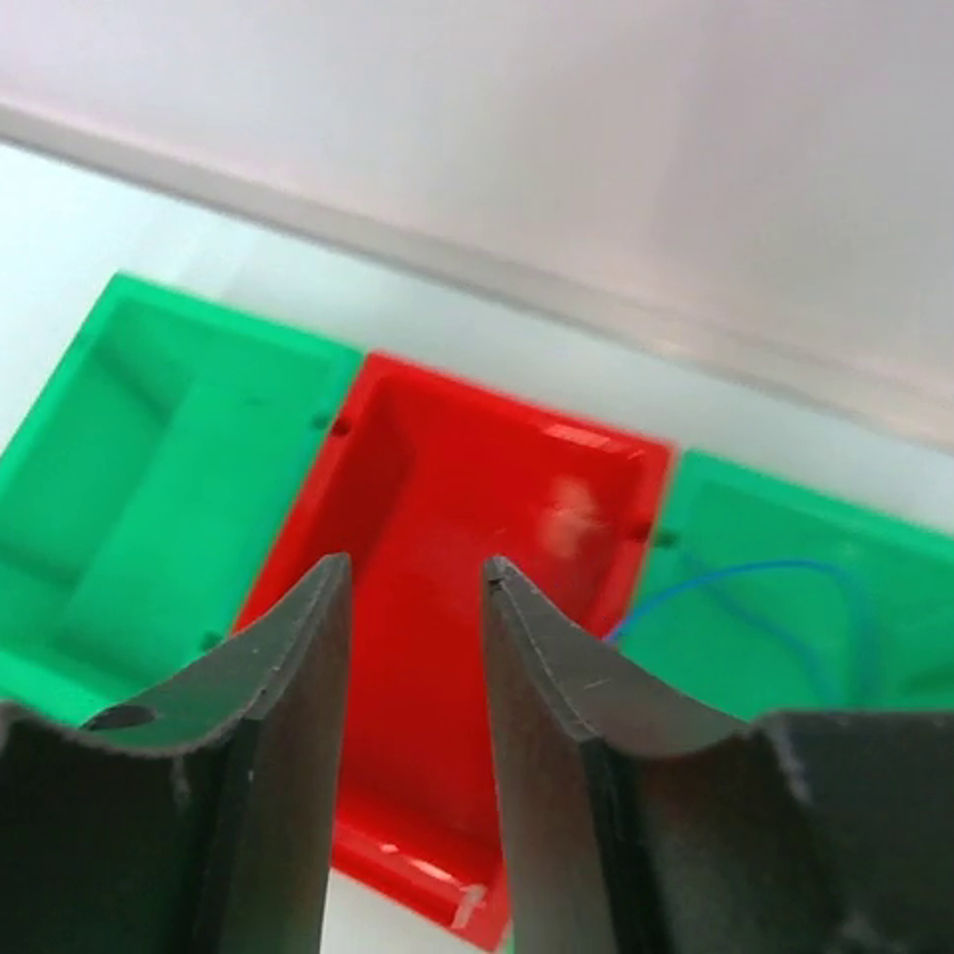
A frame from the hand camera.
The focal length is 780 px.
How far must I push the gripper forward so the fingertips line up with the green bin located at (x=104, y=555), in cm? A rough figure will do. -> 12 cm.
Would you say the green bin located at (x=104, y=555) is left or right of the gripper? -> Left.
